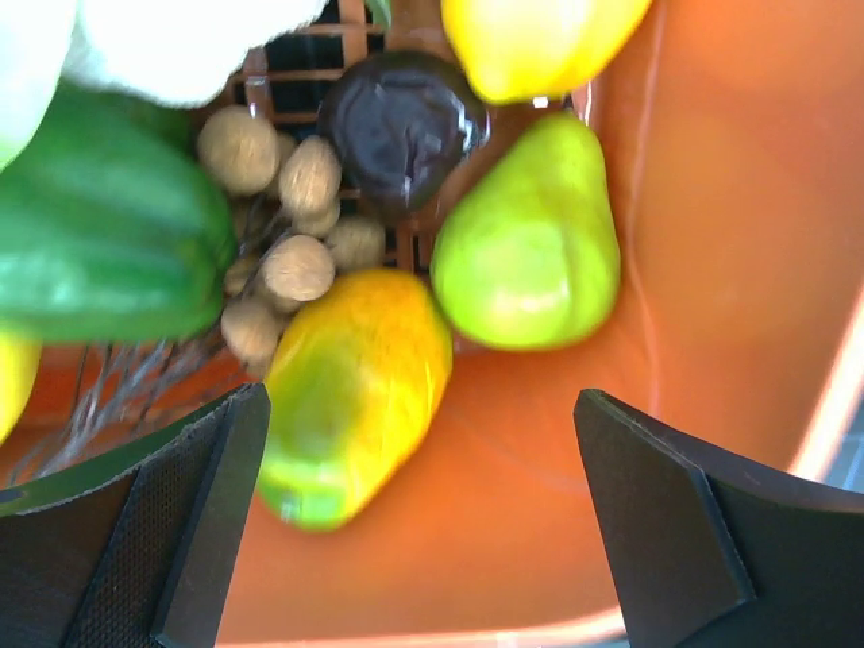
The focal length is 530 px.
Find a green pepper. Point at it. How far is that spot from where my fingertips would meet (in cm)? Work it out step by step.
Where the fingertips would meet: at (421, 391), depth ≈ 14.9 cm
Green pepper: at (118, 246), depth ≈ 14.7 cm
Forward = object depth − fingertip depth = 14.7 − 14.9 = -0.2 cm
Right of the fingertips ≈ -8.5 cm
Down from the fingertips ≈ -4.1 cm
Straight-line distance = √(forward² + right² + down²) = √((-0.2)² + (-8.5)² + (-4.1)²) = 9.4 cm
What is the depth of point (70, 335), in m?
0.16
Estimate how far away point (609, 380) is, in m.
0.20
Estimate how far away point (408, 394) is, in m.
0.18
